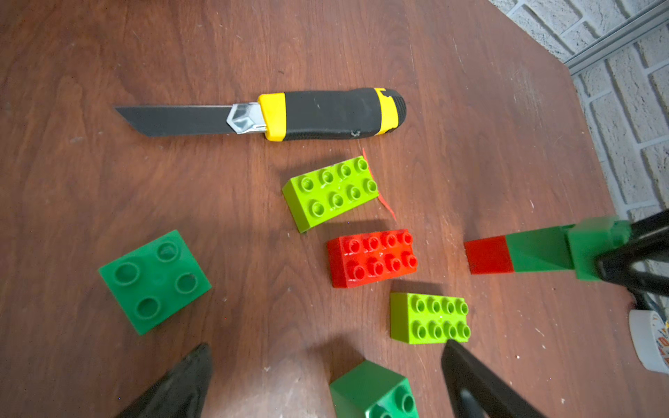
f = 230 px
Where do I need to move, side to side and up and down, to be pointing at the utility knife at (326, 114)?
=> Left 0.2 cm, then up 7.2 cm.
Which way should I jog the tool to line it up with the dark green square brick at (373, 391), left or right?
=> Right.
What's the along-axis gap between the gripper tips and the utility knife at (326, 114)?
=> 12.3 cm.
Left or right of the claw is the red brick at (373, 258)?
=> Right.
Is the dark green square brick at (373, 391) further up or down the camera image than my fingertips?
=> Down.
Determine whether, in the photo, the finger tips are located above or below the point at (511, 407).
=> Above.
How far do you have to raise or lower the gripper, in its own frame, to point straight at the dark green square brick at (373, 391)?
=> Down 4.9 cm.
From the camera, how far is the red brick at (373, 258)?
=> 15.9 cm.
